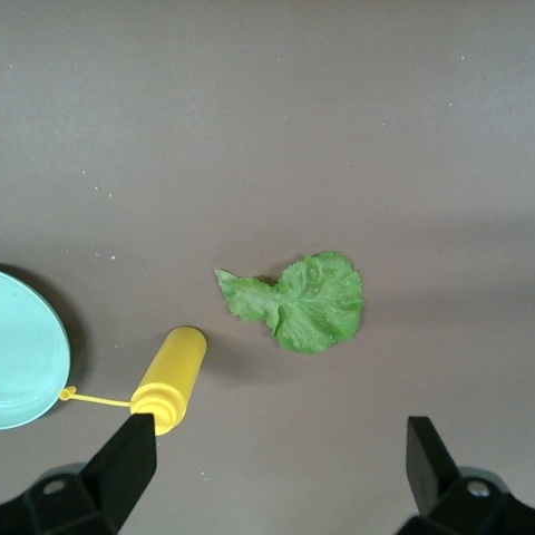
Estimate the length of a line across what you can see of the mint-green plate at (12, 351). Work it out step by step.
Actual size ≈ 17.6 cm
Edges: (12, 278), (12, 427)
Size in pixels = 427 - 278 = 149 px
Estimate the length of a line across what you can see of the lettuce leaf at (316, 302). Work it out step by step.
Actual size ≈ 14.4 cm
Edges: (236, 316), (362, 295)
Size in pixels = sqrt((362 - 236)^2 + (316 - 295)^2) = 128 px
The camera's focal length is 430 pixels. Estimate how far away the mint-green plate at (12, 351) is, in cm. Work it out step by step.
Depth = focal length * actual size / size in pixels = 430 * 17.6 / 149 = 50.8 cm
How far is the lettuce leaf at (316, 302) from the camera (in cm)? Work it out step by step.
Depth = focal length * actual size / size in pixels = 430 * 14.4 / 128 = 48.4 cm
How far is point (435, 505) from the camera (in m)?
0.10
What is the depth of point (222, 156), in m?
0.45
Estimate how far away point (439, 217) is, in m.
0.48
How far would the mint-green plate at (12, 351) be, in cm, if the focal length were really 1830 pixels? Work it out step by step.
Depth = focal length * actual size / size in pixels = 1830 * 17.6 / 149 = 216.2 cm
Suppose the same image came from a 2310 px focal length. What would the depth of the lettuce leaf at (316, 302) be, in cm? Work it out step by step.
Depth = focal length * actual size / size in pixels = 2310 * 14.4 / 128 = 259.9 cm
